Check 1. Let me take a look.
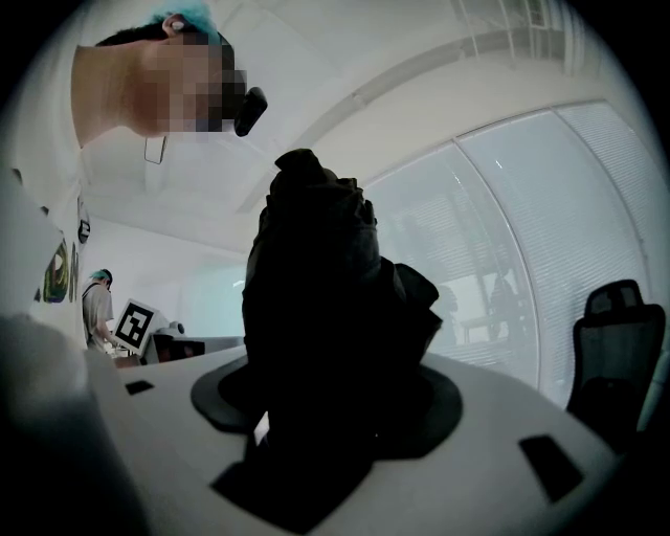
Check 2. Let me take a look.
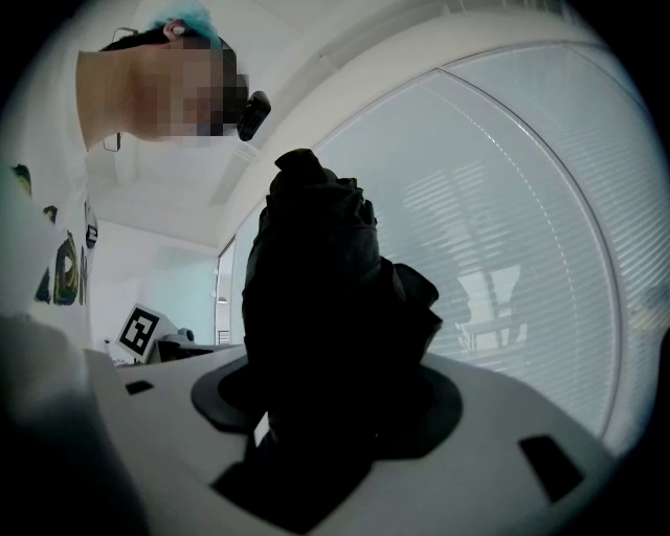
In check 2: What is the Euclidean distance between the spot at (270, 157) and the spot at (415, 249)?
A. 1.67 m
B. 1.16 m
A
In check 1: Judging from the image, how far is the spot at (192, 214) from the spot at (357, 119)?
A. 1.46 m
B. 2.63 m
B
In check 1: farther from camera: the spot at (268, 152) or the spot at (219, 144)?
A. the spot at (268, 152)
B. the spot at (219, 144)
A
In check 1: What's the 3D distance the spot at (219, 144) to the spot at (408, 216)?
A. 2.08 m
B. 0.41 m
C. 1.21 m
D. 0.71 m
A
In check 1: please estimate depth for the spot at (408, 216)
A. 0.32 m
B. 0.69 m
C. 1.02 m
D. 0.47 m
C
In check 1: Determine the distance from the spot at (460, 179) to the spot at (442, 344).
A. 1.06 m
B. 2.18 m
A
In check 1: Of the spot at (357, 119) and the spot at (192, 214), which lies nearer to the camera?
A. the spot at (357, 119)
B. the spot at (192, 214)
A
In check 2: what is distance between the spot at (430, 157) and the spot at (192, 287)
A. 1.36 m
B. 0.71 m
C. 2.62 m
C
